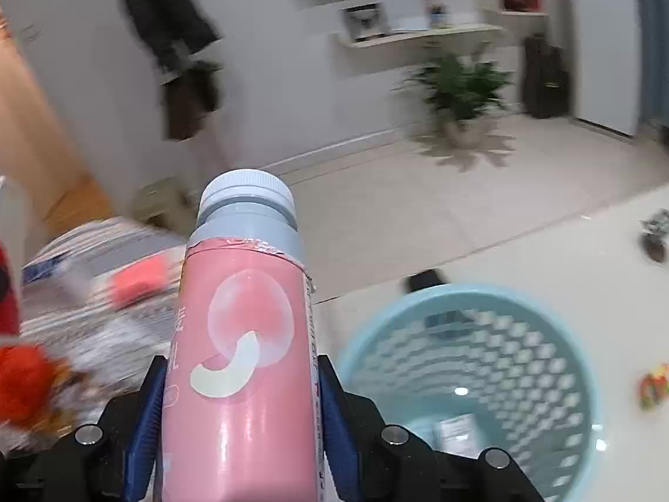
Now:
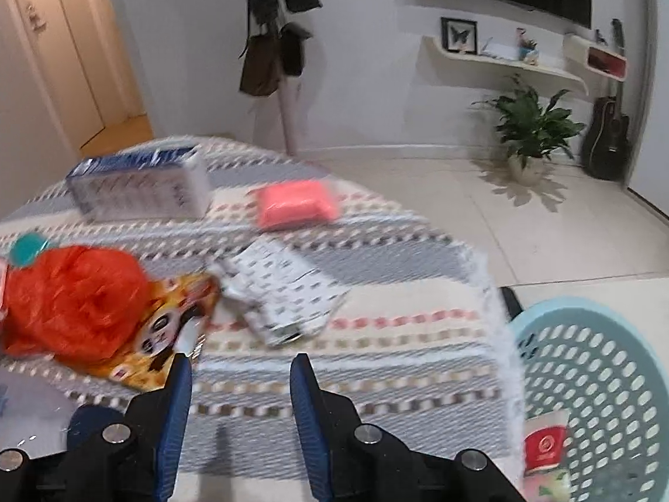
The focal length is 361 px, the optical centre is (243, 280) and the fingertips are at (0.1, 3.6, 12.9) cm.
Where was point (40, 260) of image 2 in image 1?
out of view
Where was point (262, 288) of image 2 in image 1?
[106, 357]
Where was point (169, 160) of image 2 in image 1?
[47, 271]
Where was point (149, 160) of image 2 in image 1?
[37, 273]
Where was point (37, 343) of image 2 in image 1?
out of view
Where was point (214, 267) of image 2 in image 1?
[82, 346]
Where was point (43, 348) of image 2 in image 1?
out of view
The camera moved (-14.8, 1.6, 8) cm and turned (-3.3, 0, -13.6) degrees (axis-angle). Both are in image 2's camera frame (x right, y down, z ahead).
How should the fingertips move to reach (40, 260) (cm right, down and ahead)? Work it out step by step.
Match in image 1: out of view, so can't triangulate
Depth ~ 22.4 cm
Right of the camera ~ -14.2 cm
Down from the camera ~ -1.4 cm
From the fingertips = (right, down, depth) - fingertips = (-14.2, -1.4, 22.4) - (0.1, 3.6, 12.9) = (-14.3, -5.0, 9.5) cm
Between the fingers? no
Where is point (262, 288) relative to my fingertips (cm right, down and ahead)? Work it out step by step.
Match in image 1: (106, 357)
Lens distortion: small
With the camera's turn undone = (106, 357) rotated by (3.3, 0, 13.6) degrees = (95, 302)
Shift in x = 95 - 262 = -167 px
Pixels from centre = 95 - 243 = -148 px
Depth = (focal length * move right - pixels from centre * move ahead) / shift = (361 * (-14.8) - (-148) * 8) / (-167) = (-5342.8 - (-1184)) / (-167) = -4158.8 / (-167) = 24.9 cm
Right of the camera = (x - centre x) * depth / focal length = (262 - 243) * 24.9 / 361 = 1.3 cm
Down from the camera = (y - centre y) * depth / focal length = (288 - 280) * 24.9 / 361 = 0.6 cm
From the fingertips = (right, down, depth) - fingertips = (1.3, 0.6, 24.9) - (0.1, 3.6, 12.9) = (1.2, -3.0, 12.0) cm
Between the fingers? no
